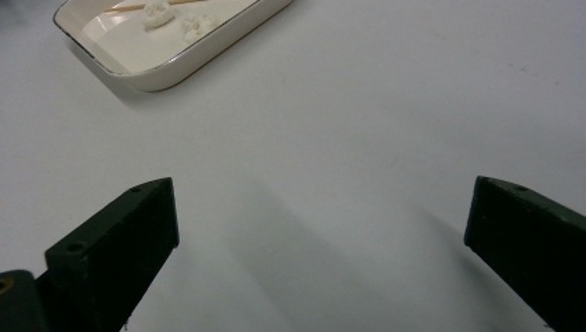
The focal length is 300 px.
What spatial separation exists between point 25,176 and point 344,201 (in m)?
0.167

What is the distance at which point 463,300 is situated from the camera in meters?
0.093

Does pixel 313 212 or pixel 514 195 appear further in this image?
pixel 313 212

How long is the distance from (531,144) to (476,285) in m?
0.064

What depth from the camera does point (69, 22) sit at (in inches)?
9.05

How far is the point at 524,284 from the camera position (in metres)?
0.068

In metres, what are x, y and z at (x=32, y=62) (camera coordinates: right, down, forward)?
(-0.198, -0.078, 0.227)

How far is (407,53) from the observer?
0.161m

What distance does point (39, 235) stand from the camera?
0.135m

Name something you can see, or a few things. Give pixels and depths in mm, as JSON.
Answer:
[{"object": "tray", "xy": [166, 74], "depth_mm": 167}]

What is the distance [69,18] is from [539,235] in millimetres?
309

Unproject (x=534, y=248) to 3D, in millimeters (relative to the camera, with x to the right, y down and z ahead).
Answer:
(53, 18, 66)

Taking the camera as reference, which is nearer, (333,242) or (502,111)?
(333,242)

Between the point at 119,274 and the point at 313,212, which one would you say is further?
the point at 313,212

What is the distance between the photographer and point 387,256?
0.342 feet

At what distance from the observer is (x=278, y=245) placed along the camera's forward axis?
0.371 ft

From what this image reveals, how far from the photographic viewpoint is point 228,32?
0.180 meters

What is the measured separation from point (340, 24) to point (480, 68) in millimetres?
84
